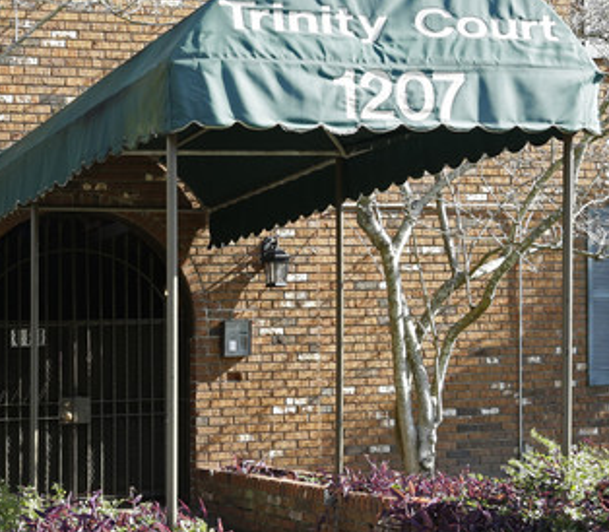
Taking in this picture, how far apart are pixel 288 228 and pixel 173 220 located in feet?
17.4

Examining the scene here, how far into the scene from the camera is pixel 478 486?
23.9 ft

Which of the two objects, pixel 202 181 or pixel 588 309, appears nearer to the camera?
pixel 202 181

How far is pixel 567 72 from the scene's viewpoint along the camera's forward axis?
6.26 metres

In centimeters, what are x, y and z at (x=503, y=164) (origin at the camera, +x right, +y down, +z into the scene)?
(182, -94, 1189)

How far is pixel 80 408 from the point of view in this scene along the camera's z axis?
10824 millimetres

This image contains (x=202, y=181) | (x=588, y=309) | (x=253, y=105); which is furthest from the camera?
(x=588, y=309)

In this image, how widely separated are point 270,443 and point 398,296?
2.12 m

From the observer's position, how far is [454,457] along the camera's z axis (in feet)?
39.1

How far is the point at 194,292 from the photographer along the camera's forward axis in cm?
1112

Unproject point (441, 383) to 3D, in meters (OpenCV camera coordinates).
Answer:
(1.10, 0.95, 10.56)

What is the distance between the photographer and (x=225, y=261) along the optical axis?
1123cm

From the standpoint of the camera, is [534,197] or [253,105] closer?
[253,105]

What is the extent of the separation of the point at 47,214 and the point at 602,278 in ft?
17.6

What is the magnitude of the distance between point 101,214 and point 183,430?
2038 mm

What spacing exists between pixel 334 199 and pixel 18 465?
3.98 m

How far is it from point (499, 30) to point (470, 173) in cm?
571

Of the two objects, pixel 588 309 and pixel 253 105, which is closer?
pixel 253 105

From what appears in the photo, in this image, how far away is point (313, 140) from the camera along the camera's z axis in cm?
868

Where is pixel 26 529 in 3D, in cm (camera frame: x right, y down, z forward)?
(-130, 123, 591)

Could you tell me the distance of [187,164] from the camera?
9.71 metres

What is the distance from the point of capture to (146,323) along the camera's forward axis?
11246mm

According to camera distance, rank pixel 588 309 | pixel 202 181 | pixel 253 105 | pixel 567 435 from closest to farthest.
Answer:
pixel 253 105
pixel 567 435
pixel 202 181
pixel 588 309
